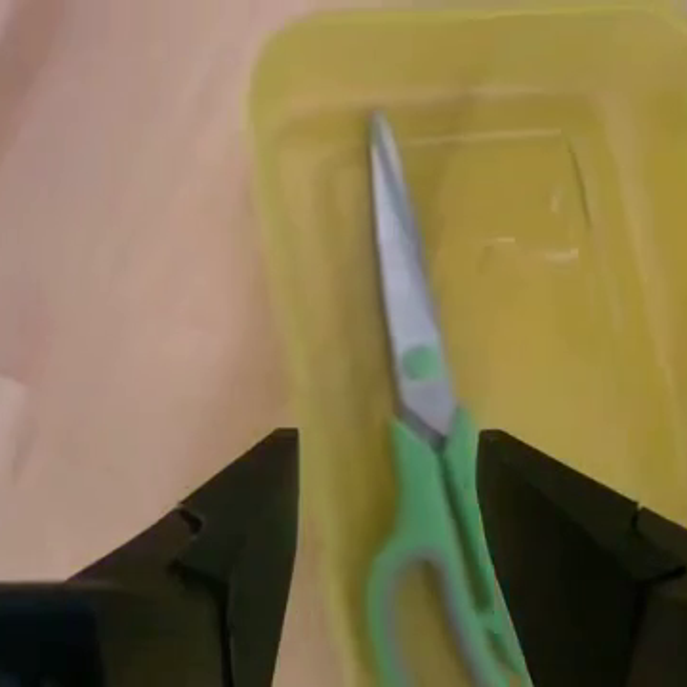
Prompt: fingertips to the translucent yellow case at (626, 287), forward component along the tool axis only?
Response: Around 10.3 centimetres forward.

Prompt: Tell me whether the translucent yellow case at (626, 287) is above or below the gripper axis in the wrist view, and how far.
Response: Jog 0.3 centimetres up.

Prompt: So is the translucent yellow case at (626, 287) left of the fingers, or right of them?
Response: Pretty sure it's right.

